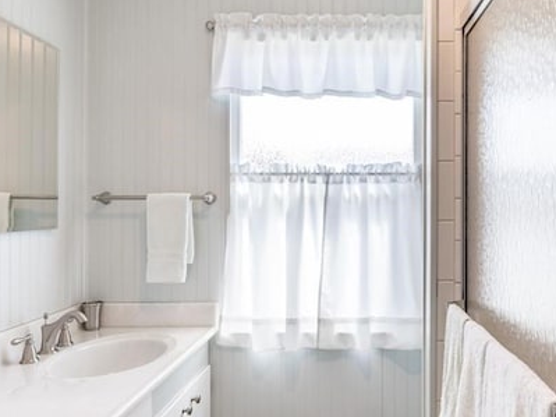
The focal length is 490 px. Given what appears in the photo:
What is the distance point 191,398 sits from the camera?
1.90 metres

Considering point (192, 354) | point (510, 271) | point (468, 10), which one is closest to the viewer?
point (510, 271)

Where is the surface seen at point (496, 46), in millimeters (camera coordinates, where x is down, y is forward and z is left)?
(-368, 1060, -497)

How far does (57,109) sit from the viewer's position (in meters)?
2.06

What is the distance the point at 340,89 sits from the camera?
2.08 m

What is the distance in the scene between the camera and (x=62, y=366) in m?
1.82

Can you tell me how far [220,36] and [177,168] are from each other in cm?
60

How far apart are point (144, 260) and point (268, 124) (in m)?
0.81

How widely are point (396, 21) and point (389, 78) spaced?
25 centimetres

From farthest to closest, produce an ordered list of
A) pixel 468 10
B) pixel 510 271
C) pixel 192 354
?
1. pixel 192 354
2. pixel 468 10
3. pixel 510 271

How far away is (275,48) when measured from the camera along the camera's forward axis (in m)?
2.12

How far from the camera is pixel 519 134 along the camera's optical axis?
0.93 metres

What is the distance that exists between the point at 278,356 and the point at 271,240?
0.52 m

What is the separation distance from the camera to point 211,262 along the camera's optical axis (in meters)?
2.22

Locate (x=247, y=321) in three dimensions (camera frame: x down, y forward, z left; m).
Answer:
(0.48, 2.13, 0.12)

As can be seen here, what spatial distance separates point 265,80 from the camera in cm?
212

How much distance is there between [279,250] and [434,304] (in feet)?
2.94

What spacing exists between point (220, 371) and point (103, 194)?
92cm

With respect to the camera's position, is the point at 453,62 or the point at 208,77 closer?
the point at 453,62

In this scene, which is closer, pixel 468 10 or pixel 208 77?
pixel 468 10

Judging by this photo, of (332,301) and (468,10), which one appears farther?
(332,301)

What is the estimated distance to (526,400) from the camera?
2.16ft

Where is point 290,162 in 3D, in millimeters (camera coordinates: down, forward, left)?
(-199, 2130, -59)
